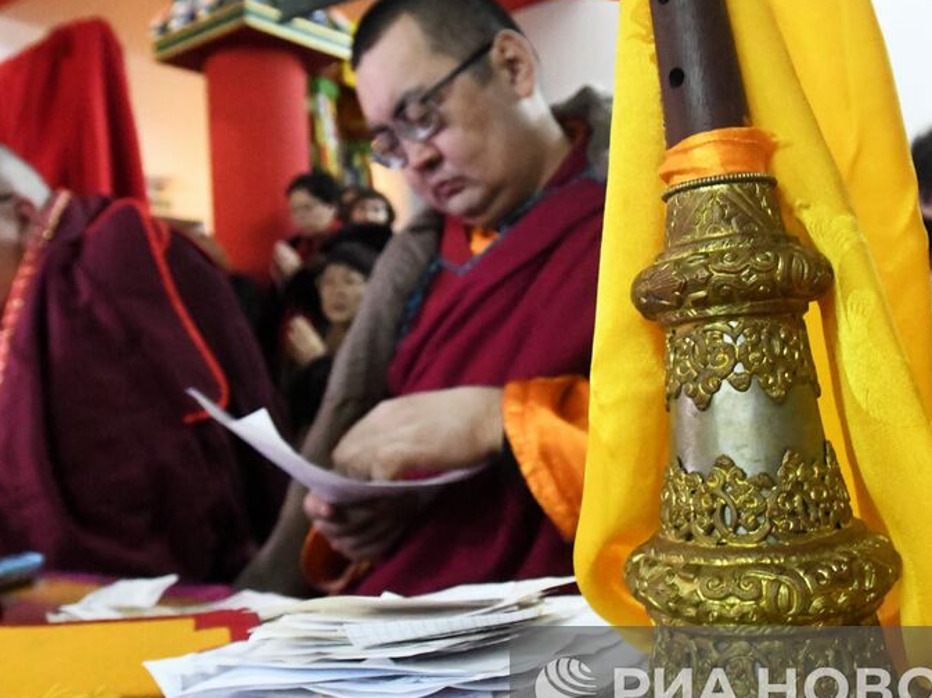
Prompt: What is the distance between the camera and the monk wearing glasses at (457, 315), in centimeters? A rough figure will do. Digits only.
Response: 120

